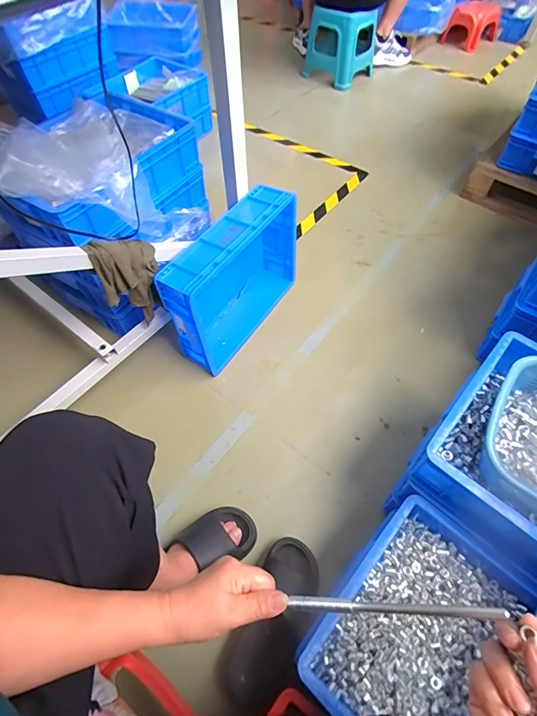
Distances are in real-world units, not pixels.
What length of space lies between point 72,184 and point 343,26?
163.5 centimetres

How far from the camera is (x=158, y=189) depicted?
857 millimetres

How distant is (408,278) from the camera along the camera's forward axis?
115.9 cm

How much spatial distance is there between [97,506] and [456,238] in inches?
51.51

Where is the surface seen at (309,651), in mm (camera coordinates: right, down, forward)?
(55, 392, 502)

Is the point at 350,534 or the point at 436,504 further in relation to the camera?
the point at 350,534

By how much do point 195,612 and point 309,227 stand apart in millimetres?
1161

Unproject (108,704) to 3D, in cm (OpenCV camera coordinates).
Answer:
(-20.1, 43.4, 47.1)

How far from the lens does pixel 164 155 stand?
2.674ft

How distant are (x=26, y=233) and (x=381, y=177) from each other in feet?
3.858

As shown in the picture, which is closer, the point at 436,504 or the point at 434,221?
the point at 436,504

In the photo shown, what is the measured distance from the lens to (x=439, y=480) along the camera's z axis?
23.07 inches

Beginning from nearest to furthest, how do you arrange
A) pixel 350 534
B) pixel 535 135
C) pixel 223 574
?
pixel 223 574 → pixel 350 534 → pixel 535 135

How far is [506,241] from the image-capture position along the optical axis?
1.235m

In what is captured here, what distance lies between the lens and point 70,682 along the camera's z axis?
413 mm

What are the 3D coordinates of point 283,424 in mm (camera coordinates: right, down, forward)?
(35, 159, 893)

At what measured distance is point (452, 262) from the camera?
119.7 centimetres

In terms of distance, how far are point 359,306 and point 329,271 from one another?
151 mm

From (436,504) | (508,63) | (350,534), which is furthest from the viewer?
(508,63)

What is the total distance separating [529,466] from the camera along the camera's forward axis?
55.5cm

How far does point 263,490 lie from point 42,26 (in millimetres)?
1348

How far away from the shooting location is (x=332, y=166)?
1448 millimetres

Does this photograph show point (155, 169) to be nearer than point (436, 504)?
No
